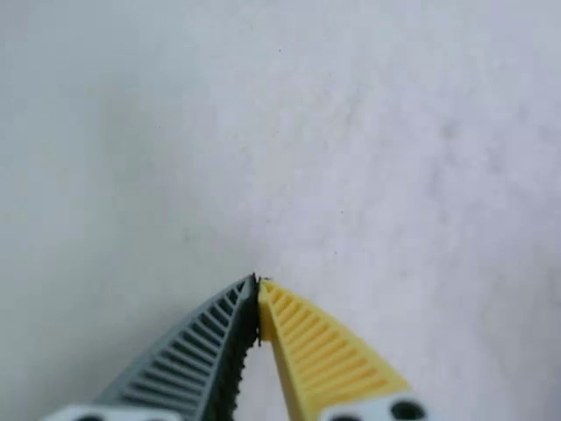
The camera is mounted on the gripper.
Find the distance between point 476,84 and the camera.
0.181 m
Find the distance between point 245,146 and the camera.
0.175 m
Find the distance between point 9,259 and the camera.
0.162 m
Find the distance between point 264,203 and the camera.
0.166 m
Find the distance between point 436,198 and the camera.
0.164 m
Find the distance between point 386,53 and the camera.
0.189 m
